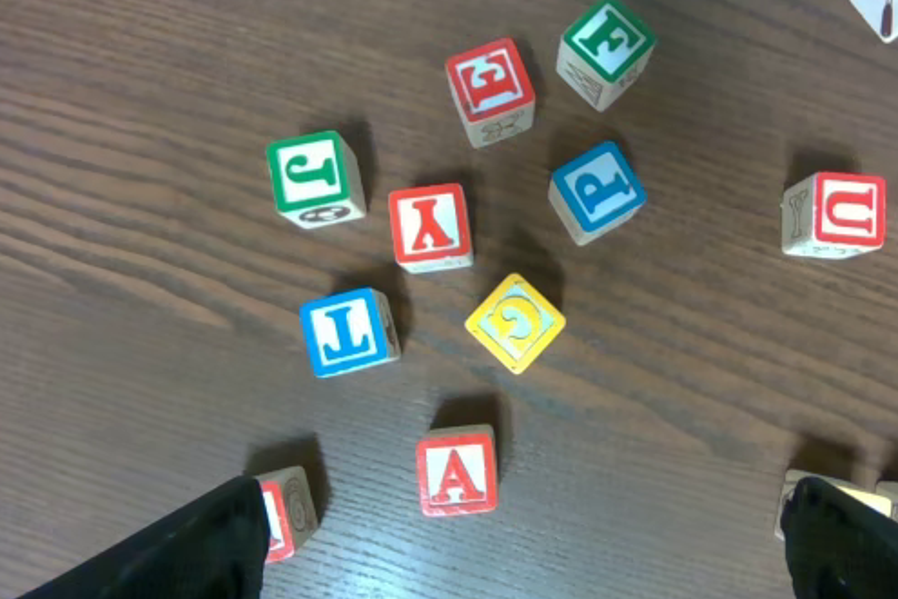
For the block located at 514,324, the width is 0.030 metres.
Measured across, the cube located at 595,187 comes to 0.035 metres.
